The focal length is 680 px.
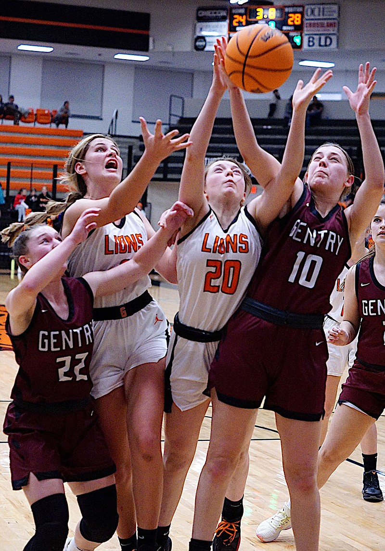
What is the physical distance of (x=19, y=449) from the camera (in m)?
2.84

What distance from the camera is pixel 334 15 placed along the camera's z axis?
20781mm

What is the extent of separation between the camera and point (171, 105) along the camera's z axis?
24938 mm

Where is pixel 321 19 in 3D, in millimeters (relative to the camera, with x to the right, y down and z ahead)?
(3948, -7838, 20750)

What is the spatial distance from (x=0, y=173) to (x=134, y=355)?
19163 mm

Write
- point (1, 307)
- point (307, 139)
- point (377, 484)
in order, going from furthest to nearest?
point (307, 139) → point (1, 307) → point (377, 484)

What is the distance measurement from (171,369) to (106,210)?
817mm

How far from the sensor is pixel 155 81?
26719 mm

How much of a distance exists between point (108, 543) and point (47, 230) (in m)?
1.83

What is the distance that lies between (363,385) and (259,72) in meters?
1.92

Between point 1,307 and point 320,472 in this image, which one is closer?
point 320,472

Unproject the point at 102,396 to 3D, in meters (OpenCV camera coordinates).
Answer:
(-0.42, 0.57, 3.20)

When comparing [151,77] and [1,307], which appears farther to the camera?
[151,77]

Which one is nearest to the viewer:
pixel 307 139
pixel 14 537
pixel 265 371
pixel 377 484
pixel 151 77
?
pixel 265 371

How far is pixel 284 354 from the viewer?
118 inches

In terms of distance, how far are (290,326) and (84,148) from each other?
138cm

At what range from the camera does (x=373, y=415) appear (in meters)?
3.84

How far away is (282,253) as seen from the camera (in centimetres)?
304

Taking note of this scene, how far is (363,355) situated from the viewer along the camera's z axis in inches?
158

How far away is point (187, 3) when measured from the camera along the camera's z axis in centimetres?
2255

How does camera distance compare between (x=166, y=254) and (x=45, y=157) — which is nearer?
(x=166, y=254)

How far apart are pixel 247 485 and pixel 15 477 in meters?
2.27

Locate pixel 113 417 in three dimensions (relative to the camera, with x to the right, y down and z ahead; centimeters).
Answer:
(-38, 68, 322)
